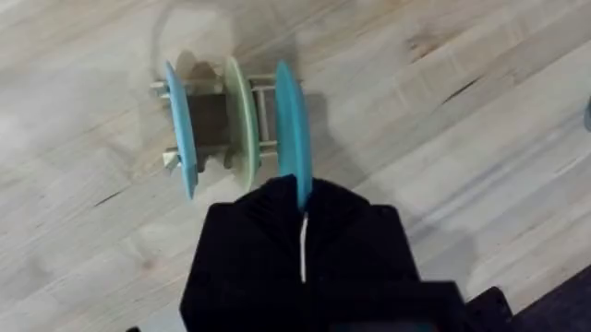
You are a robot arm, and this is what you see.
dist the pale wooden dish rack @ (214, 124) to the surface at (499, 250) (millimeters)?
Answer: Approx. 411 millimeters.
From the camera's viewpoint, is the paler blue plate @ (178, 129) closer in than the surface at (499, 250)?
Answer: Yes.
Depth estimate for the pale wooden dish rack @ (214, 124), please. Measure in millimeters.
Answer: Approx. 348 millimeters.
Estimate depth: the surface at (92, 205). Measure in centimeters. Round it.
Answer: Approx. 34 centimeters.
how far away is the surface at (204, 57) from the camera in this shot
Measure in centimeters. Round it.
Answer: Approx. 33 centimeters.
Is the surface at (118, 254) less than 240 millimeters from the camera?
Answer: No.
